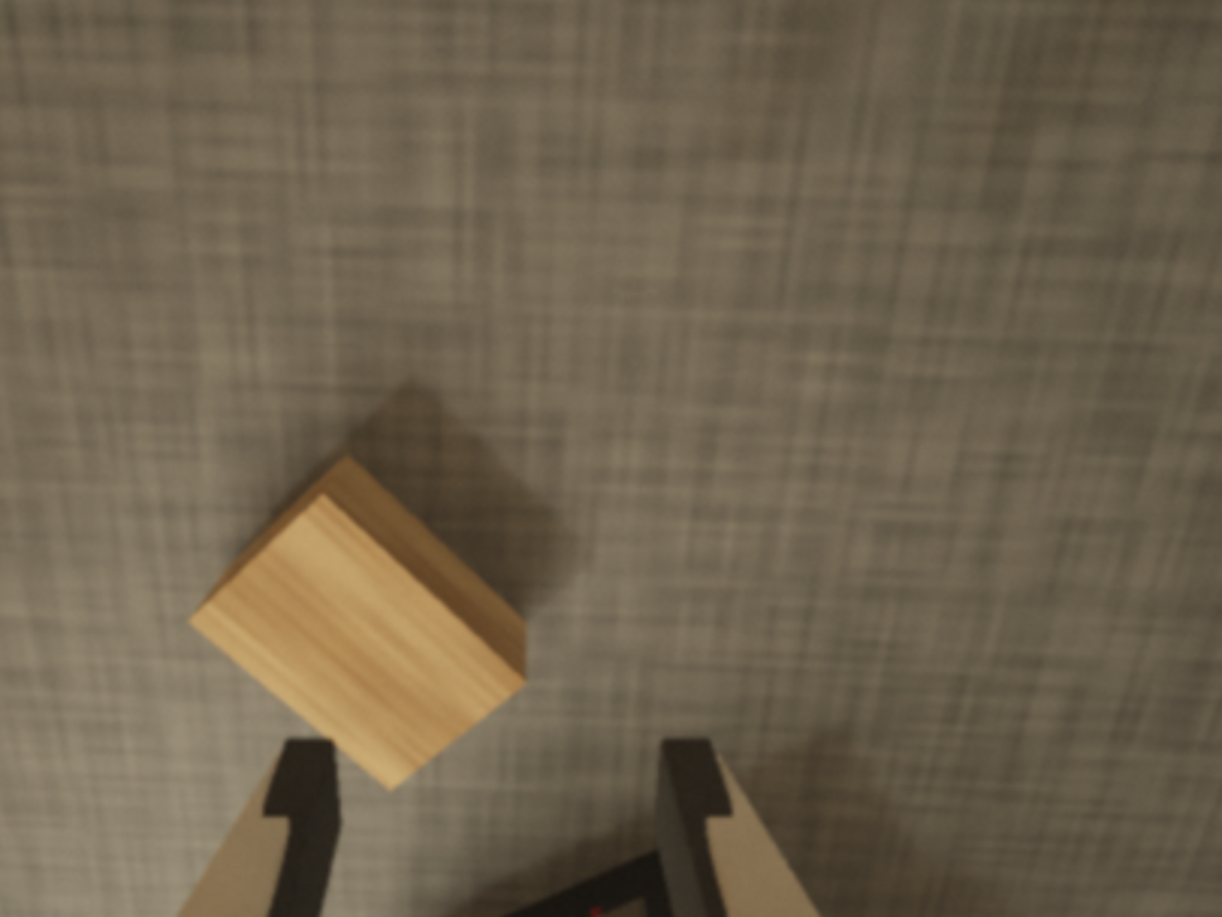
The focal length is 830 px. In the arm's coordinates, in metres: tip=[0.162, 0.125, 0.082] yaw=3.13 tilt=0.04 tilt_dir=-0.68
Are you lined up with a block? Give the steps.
Block: at (366, 625)
Spot straight below the gripper: (510, 490)
Error right in the image ≈ -0.035 m
Error up in the image ≈ -0.024 m
Image right, in the arm's axes = (cos(yaw), sin(yaw)) = (cos(3.13), sin(3.13)) = (-1.000, 0.012)
Image up, in the arm's axes = (-sin(yaw), cos(yaw)) = (-0.012, -1.000)
Move = error right × image right + error up × image up = -0.035 × (-1.000, 0.012) + (-0.024) × (-0.012, -1.000) = (0.035, 0.024) m
New position = tip + move = (0.162, 0.125) + (0.035, 0.024) = (0.197, 0.149) m
Length of the move = √(0.035² + 0.024²) = 0.042 m
Lined up (within 0.02 m)? 0.042 ≥ 0.02, so no
